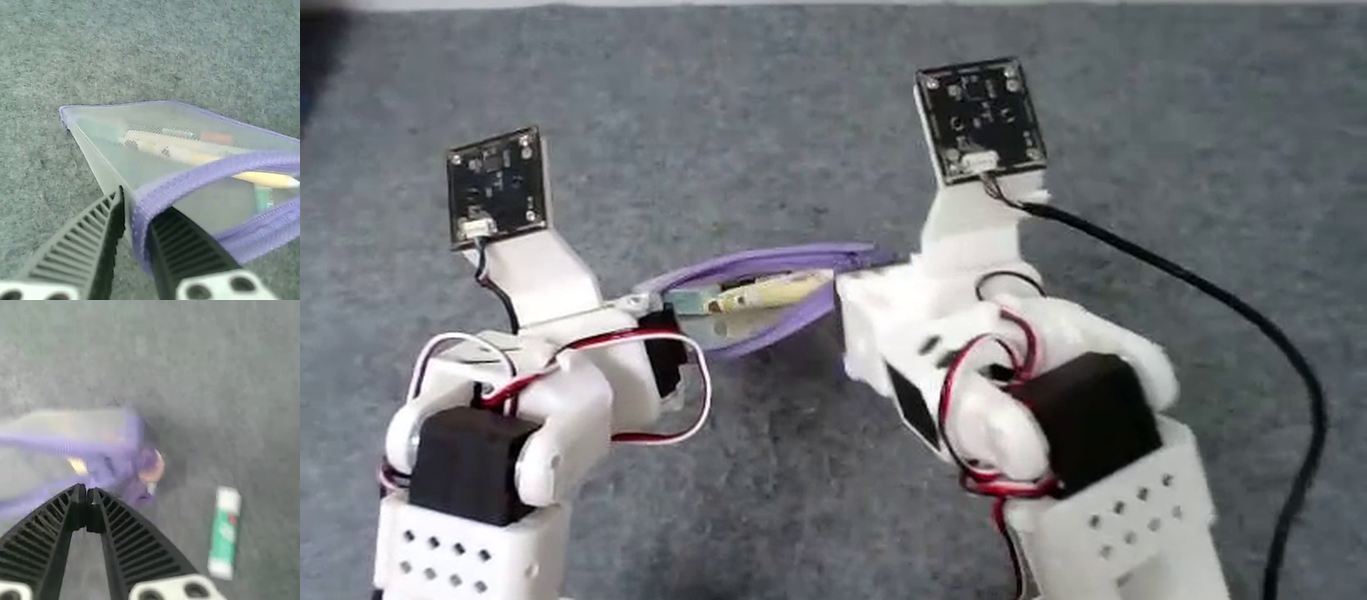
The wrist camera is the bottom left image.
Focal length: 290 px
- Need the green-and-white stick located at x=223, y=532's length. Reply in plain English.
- At its longest, the green-and-white stick located at x=223, y=532 measures roughly 8.9cm.
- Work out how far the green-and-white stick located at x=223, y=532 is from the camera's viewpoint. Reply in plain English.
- The z-distance from the camera to the green-and-white stick located at x=223, y=532 is 28.6cm.
